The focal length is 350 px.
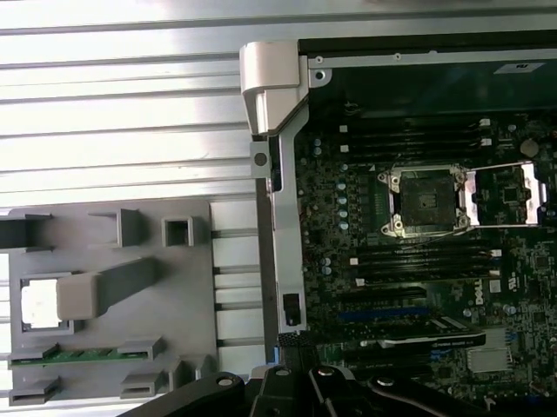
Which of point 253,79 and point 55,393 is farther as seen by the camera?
point 55,393

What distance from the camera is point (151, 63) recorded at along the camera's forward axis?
1.263 ft

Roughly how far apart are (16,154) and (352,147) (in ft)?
1.21

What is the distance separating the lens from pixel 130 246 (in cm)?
37.3

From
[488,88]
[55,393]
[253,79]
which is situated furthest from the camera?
[55,393]

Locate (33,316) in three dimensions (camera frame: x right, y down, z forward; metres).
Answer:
(-0.252, 0.109, 0.353)

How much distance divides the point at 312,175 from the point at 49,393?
352 millimetres

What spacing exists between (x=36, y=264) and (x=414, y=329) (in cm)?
39.1

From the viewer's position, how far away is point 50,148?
38.0 centimetres

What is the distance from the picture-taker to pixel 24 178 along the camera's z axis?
0.38m

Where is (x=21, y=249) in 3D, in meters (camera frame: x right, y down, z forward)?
(-0.249, 0.037, 0.333)

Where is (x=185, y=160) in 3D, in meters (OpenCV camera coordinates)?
(-0.101, -0.057, 0.383)

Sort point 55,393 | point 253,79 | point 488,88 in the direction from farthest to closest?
point 55,393 → point 488,88 → point 253,79

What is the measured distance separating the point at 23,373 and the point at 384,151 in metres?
0.45

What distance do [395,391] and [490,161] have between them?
13.70 inches

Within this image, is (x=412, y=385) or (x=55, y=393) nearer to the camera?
(x=412, y=385)

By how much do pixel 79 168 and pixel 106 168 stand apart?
0.03m

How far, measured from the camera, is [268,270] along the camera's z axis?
362 mm

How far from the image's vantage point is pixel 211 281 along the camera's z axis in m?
0.38

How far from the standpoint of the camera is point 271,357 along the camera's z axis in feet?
1.19

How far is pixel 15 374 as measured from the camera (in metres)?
0.37

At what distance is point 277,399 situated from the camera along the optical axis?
0.09 metres

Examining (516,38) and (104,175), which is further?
(104,175)
